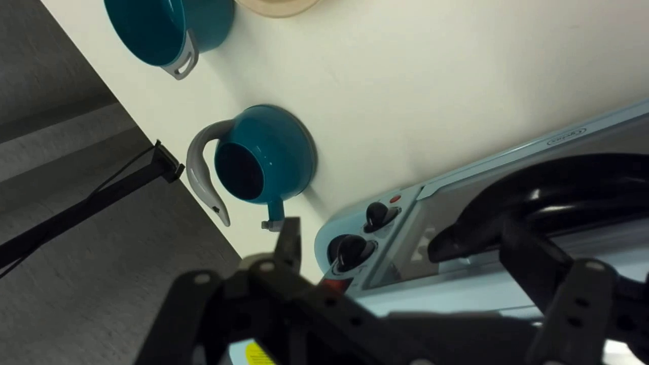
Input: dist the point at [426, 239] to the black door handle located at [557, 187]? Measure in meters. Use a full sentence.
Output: Between the point at [426, 239] and the black door handle located at [557, 187], the distance is 0.107 m.
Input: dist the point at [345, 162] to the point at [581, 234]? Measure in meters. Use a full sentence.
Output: Between the point at [345, 162] and the point at [581, 234], the distance is 0.284 m.
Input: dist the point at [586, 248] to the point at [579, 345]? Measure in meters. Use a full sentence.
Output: Between the point at [586, 248] and the point at [579, 345], the distance is 0.109 m.
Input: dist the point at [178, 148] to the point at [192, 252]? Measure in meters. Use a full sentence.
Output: Between the point at [178, 148] and the point at [192, 252], the distance is 0.317 m.
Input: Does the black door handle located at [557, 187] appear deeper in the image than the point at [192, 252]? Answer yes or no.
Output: No
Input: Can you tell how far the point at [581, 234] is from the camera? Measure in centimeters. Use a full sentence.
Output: The point at [581, 234] is at a depth of 17.1 cm.
